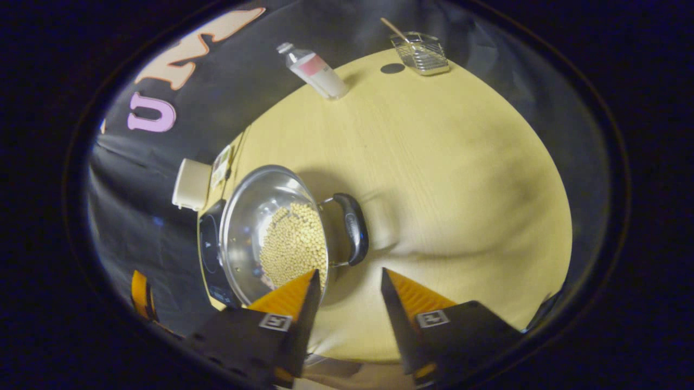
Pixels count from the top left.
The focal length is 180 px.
### I need to know if point (322, 82) is closer than 7 inches to the camera.
Nope

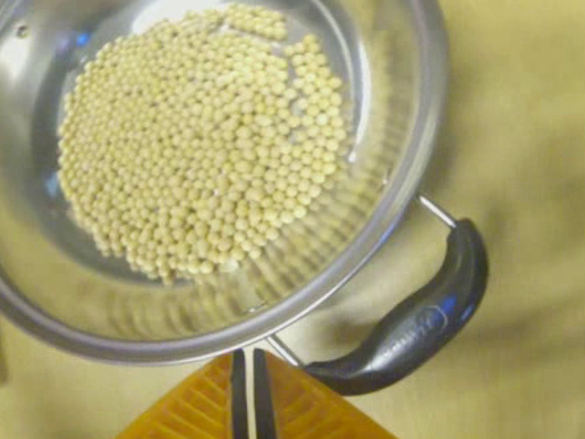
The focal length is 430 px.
### I need to know if point (367, 8) is closer than 12 inches to the camera.
Yep

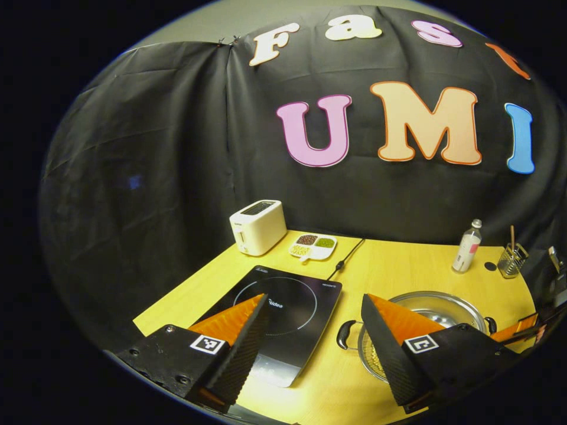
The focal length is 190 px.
### I need to know if point (306, 119) is closer than 10 inches to the camera.
Nope

